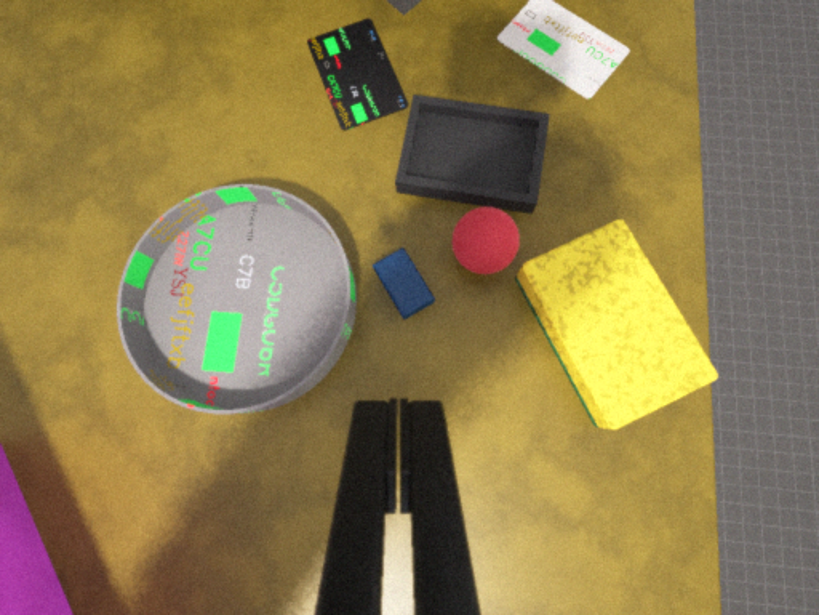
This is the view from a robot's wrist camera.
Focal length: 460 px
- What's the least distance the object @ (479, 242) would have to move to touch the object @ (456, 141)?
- 0.5 in
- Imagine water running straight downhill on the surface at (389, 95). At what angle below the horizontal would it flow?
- 0°
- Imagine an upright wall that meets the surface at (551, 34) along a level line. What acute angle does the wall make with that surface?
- 90°
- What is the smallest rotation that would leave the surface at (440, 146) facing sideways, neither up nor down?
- 90°
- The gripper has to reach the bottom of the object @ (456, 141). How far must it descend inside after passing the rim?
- 0.4 in
